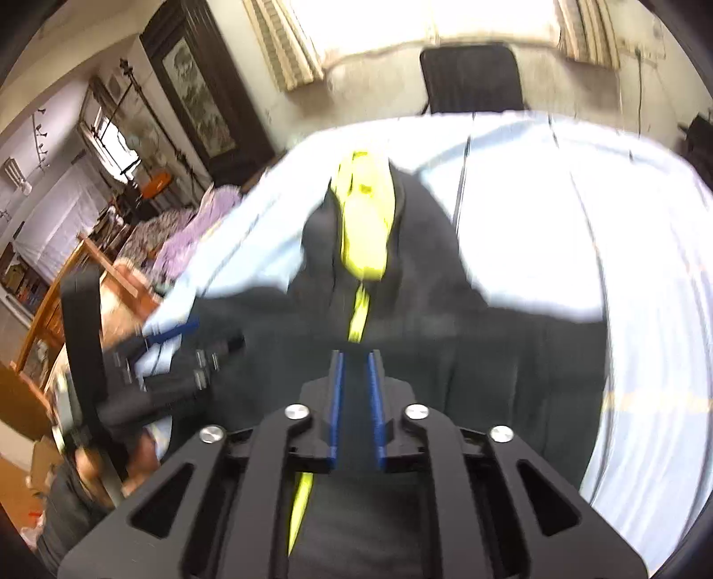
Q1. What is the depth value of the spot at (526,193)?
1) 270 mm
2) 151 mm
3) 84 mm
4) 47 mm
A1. 1

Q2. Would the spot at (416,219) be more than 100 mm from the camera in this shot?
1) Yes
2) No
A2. 1

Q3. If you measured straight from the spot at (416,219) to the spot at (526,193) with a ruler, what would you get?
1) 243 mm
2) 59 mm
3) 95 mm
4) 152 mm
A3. 4

